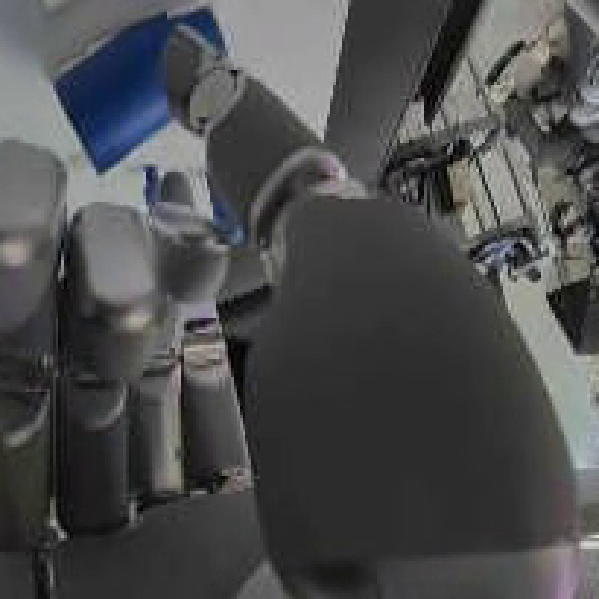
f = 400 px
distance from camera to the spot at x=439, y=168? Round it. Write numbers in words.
four feet
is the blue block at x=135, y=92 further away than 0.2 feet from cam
yes
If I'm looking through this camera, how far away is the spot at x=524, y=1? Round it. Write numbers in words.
five feet
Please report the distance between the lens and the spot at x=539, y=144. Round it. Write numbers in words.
seven feet
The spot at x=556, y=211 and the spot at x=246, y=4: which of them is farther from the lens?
the spot at x=556, y=211
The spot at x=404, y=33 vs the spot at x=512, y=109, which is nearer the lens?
the spot at x=404, y=33
